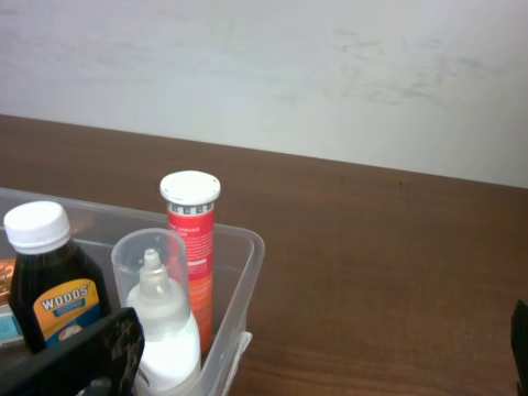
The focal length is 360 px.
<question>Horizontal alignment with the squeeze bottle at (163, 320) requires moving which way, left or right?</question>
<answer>left</answer>
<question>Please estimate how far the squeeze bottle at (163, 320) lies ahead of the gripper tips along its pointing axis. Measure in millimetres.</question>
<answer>58</answer>
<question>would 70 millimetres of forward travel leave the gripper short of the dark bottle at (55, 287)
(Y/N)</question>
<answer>Y</answer>
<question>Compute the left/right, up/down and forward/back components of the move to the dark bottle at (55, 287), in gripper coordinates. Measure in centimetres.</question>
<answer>left 16.1 / down 7.2 / forward 10.4</answer>
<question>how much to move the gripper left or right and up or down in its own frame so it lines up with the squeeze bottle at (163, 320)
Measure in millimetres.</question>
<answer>left 72 / down 53</answer>
